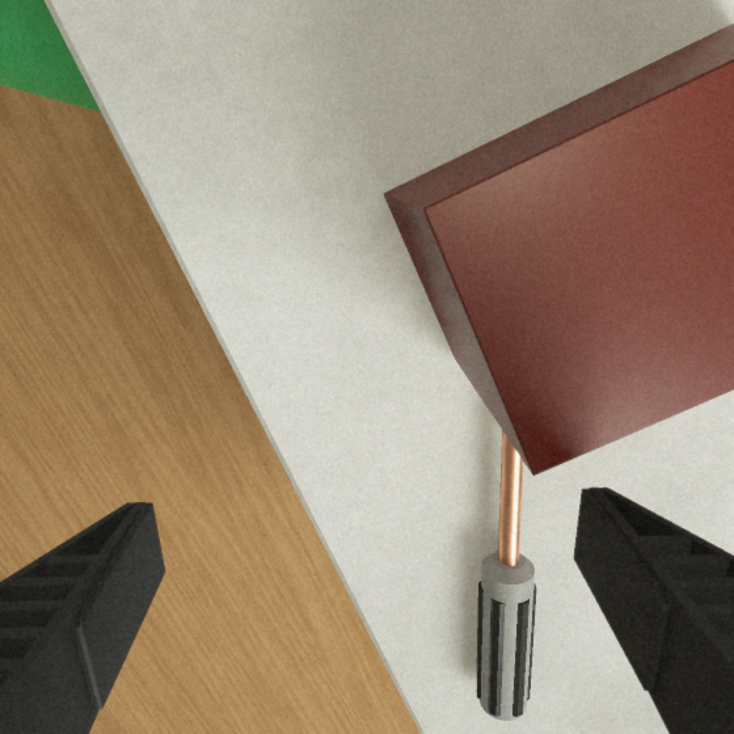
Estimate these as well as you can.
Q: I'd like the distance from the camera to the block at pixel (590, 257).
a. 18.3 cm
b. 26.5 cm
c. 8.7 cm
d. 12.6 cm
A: c.
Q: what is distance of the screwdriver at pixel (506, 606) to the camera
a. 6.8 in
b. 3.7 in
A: a.
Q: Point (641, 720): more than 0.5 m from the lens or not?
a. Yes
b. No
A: b.
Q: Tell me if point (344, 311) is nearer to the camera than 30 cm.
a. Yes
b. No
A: a.
